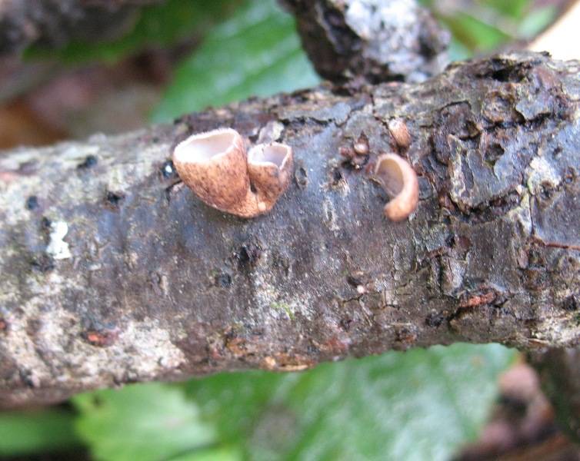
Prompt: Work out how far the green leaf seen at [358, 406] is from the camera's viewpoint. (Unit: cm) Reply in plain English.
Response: The z-distance from the camera to the green leaf seen at [358, 406] is 13.9 cm.

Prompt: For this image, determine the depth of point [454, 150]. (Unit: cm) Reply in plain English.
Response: The z-distance from the camera to point [454, 150] is 7.9 cm.

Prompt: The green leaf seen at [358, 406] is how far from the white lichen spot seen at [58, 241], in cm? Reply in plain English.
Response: The distance from the white lichen spot seen at [58, 241] to the green leaf seen at [358, 406] is 6.6 cm.

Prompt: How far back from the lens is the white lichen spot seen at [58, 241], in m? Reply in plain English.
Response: Relative to the camera, the white lichen spot seen at [58, 241] sits at a depth of 0.088 m.

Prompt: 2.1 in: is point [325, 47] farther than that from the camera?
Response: yes

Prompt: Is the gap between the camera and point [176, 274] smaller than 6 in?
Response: yes

